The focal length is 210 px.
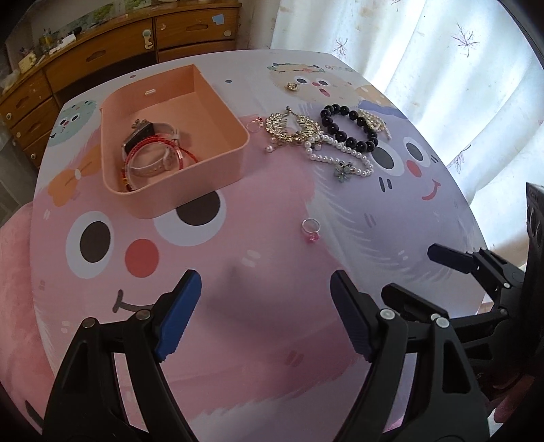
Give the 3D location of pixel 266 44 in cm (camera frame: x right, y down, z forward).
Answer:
(-0.1, -57.6, 54.1)

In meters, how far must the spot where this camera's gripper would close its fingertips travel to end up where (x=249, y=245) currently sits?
0.049

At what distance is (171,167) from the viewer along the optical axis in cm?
19.2

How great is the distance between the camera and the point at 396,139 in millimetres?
292

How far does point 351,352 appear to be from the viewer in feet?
0.477

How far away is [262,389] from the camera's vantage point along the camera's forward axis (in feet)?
0.405

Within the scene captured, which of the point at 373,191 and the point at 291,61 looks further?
the point at 291,61

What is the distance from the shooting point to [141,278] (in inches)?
5.81

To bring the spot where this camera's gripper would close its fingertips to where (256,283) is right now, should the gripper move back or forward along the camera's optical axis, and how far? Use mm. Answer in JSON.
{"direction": "forward", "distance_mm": 33}

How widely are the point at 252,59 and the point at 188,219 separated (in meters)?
0.359

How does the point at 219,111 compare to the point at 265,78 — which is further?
the point at 265,78

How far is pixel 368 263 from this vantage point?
0.611ft

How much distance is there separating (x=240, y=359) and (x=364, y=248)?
0.155m

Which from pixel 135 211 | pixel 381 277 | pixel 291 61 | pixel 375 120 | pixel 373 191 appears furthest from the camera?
pixel 291 61

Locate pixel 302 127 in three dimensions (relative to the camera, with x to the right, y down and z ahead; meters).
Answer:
(0.046, -0.112, 0.253)

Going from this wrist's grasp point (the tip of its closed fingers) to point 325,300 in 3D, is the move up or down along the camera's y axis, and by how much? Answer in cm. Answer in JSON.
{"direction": "down", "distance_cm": 4.0}

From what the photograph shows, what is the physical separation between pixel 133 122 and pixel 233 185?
0.175 metres

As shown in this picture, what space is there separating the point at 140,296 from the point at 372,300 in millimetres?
167

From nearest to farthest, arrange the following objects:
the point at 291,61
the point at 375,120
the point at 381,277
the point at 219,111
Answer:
the point at 381,277 < the point at 219,111 < the point at 375,120 < the point at 291,61

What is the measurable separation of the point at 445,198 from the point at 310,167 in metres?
0.260

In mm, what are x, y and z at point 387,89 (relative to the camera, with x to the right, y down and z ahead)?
(277, -283, 359)

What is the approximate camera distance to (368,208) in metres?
0.214

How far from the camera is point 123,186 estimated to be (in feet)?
0.522

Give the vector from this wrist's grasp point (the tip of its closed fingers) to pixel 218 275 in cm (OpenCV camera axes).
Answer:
(-3.9, 1.6, 3.1)

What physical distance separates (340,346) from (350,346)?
0.037 ft

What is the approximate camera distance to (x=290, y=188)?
0.684ft

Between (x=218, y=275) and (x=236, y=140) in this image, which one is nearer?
(x=218, y=275)
